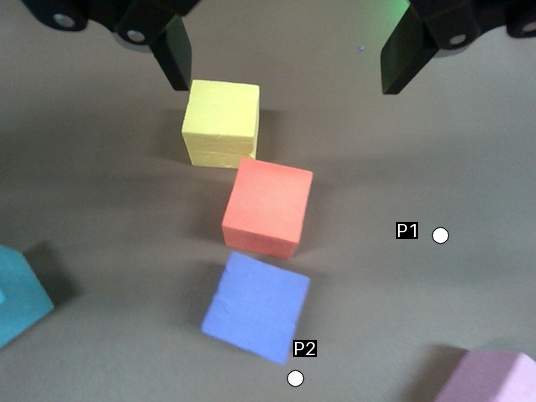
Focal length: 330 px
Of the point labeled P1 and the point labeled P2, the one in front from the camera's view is the point labeled P2.
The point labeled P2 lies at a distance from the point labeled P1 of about 18.7 cm.
